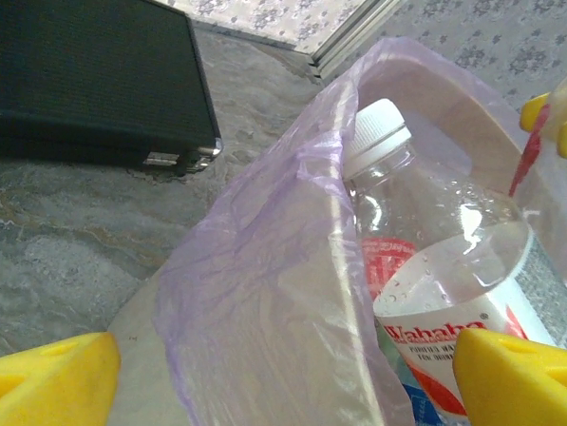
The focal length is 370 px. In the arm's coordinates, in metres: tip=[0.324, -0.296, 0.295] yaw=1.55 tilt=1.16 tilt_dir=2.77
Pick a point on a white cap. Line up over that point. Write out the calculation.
White cap: pixel (381, 130)
Where the gripper would land: (54, 421)
Offset right in the image ~ 0.026 m
Offset up in the image ~ 0.075 m
Image right, in the arm's axes = (cos(yaw), sin(yaw)) = (cos(1.55), sin(1.55)) = (0.021, 1.000)
Image up, in the arm's axes = (-sin(yaw), cos(yaw)) = (-1.000, 0.021)
Move = offset right * image right + offset up * image up = 0.026 * (0.021, 1.000) + 0.075 * (-1.000, 0.021) = (-0.074, 0.028) m
Goal = tip + move = (0.324, -0.296) + (-0.074, 0.028) = (0.250, -0.268) m
Distance to move = sqrt((-0.074)**2 + 0.028**2) = 0.079 m
Lined up to begin with (within 0.02 m)? 0.079 >= 0.02, so no
